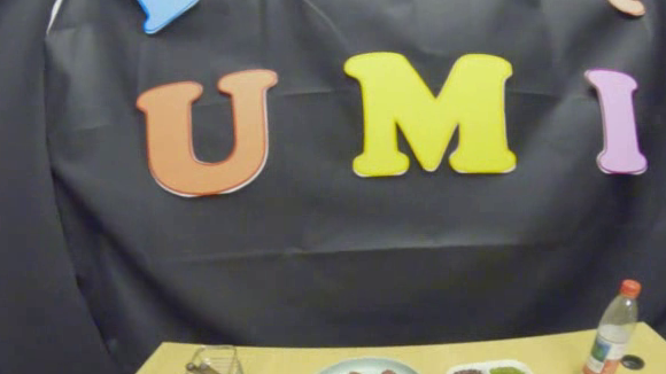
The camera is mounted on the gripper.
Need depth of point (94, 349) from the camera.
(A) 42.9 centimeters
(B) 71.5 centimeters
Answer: (B)
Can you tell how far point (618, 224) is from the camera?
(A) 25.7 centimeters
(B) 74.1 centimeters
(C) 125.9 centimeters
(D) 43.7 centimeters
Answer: (B)
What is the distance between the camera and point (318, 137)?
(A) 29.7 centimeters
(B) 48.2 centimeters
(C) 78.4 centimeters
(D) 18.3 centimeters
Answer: (C)
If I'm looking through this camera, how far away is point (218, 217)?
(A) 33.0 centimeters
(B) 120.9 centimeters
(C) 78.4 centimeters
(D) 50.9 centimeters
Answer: (C)
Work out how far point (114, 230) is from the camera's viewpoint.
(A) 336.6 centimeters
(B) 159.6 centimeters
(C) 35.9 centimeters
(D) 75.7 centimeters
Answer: (D)
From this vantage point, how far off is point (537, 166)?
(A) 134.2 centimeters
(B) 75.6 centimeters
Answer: (B)
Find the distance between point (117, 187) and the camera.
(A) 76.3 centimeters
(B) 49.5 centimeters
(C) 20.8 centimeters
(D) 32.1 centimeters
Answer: (A)
